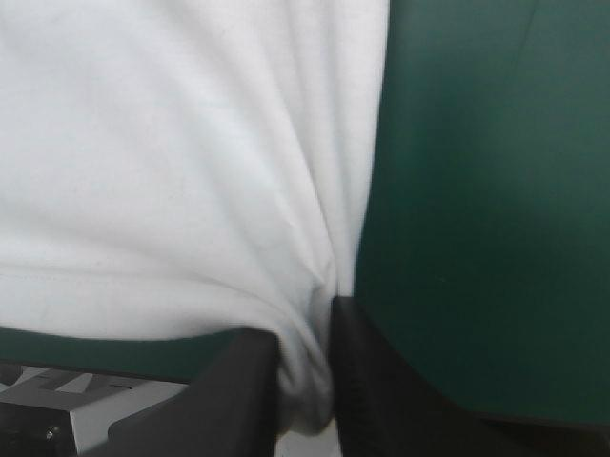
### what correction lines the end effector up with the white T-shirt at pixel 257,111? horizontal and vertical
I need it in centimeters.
left 1.6cm, up 4.9cm

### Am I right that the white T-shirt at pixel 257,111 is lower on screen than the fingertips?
no

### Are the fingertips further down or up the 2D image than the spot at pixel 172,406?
up

